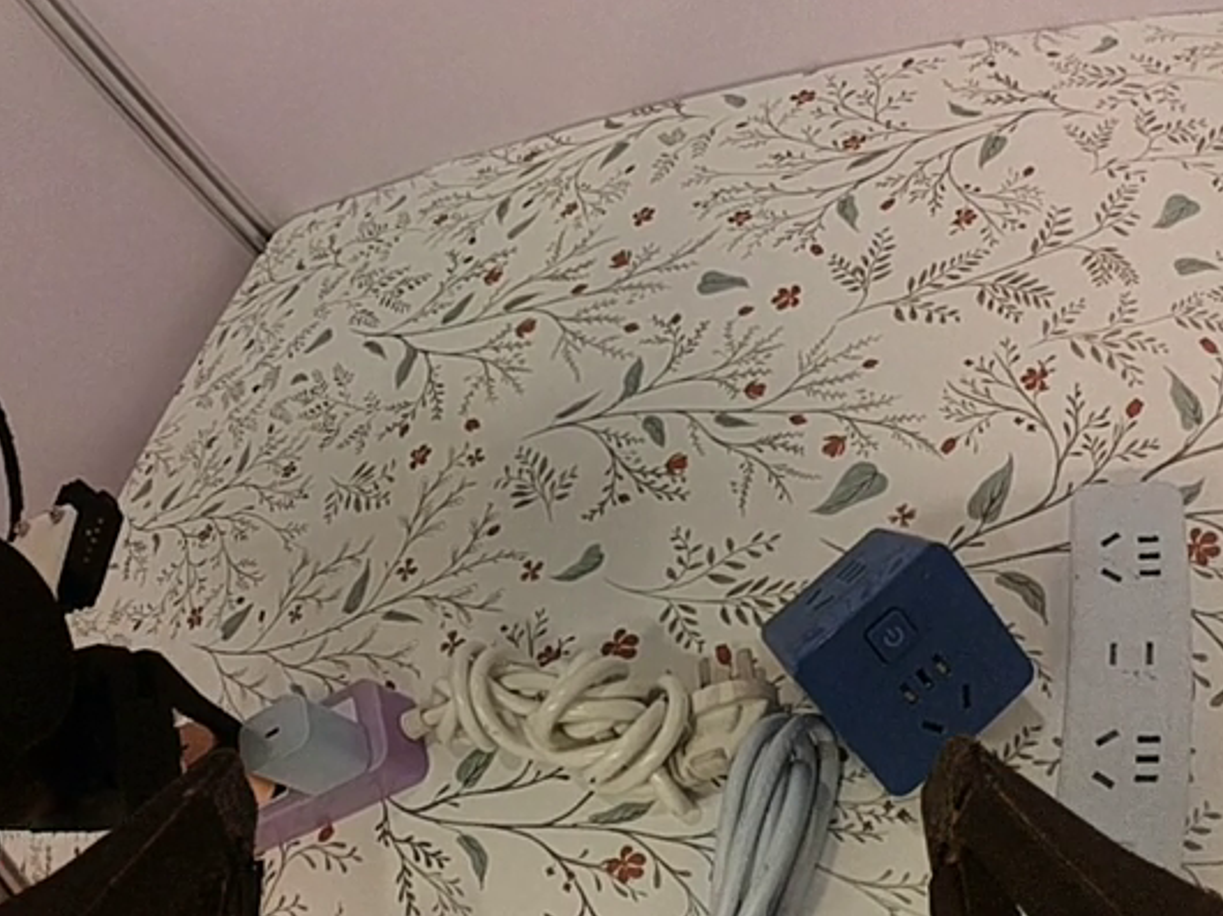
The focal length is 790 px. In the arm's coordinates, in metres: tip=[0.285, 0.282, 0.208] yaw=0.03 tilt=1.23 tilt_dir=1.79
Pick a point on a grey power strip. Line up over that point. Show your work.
Grey power strip: pixel (1127, 709)
Where the gripper would land: (864, 889)
Error right in the image ≈ 0.099 m
Error up in the image ≈ 0.032 m
Image right, in the arm's axes = (cos(yaw), sin(yaw)) = (cos(0.03), sin(0.03)) = (1.000, 0.030)
Image up, in the arm's axes = (-sin(yaw), cos(yaw)) = (-0.030, 1.000)
Move = error right × image right + error up × image up = 0.099 × (1.000, 0.030) + 0.032 × (-0.030, 1.000) = (0.098, 0.035) m
Goal = tip + move = (0.285, 0.282) + (0.098, 0.035) = (0.383, 0.317) m
Distance to move = √(0.098² + 0.035²) = 0.104 m
Lined up already (within 0.02 m)? 0.104 ≥ 0.02, so no
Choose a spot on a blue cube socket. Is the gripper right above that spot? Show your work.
Blue cube socket: pixel (891, 640)
Where the gripper would land: (864, 889)
Error right in the image ≈ 0.032 m
Error up in the image ≈ 0.062 m
Image right, in the arm's axes = (cos(yaw), sin(yaw)) = (cos(0.03), sin(0.03)) = (1.000, 0.030)
Image up, in the arm's axes = (-sin(yaw), cos(yaw)) = (-0.030, 1.000)
Move = error right × image right + error up × image up = 0.032 × (1.000, 0.030) + 0.062 × (-0.030, 1.000) = (0.030, 0.063) m
Goal = tip + move = (0.285, 0.282) + (0.030, 0.063) = (0.315, 0.345) m
Distance to move = √(0.030² + 0.063²) = 0.070 m
Lined up (within 0.02 m)? 0.070 ≥ 0.02, so no
